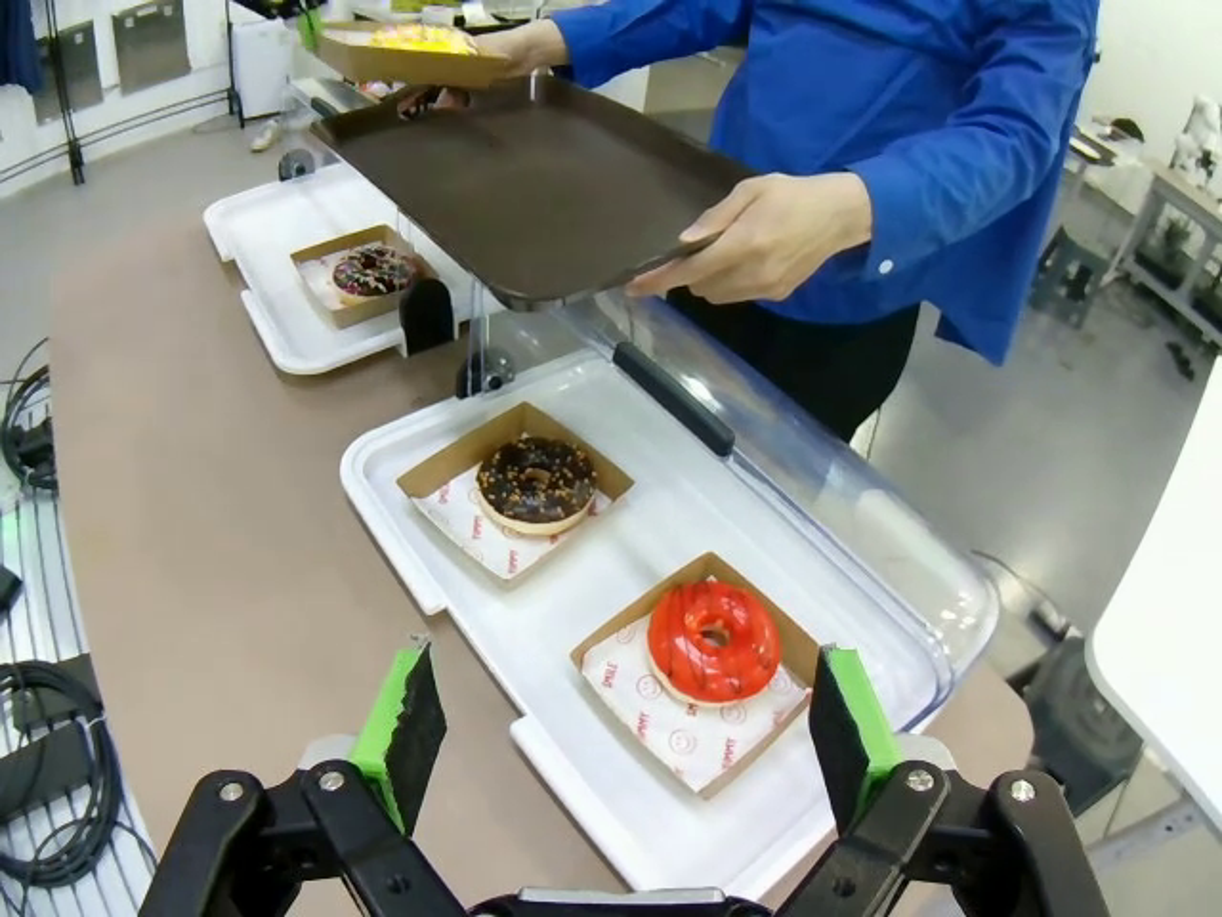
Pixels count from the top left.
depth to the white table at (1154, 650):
54 centimetres
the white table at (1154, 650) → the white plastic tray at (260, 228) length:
119 centimetres
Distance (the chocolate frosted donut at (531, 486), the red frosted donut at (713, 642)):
19 centimetres
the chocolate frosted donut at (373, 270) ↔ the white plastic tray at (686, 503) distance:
42 centimetres
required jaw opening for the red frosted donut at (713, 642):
9 centimetres
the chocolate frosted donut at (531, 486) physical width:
9 centimetres
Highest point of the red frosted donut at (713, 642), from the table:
4 centimetres
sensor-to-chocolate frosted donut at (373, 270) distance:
70 centimetres
